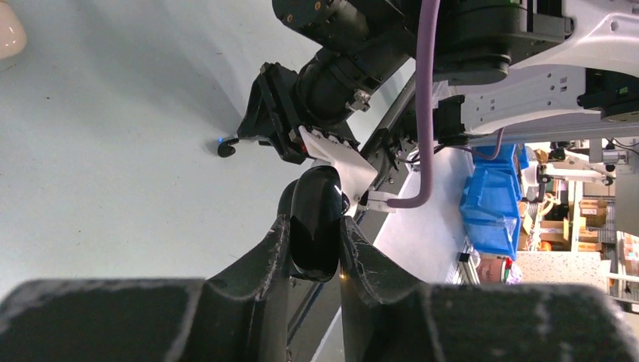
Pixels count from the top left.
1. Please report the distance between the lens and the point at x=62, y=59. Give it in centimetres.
24.6
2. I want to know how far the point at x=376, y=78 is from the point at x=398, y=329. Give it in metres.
0.238
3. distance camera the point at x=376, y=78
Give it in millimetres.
259
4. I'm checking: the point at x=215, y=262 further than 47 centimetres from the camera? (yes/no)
No.
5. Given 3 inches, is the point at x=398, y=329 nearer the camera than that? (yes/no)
Yes.
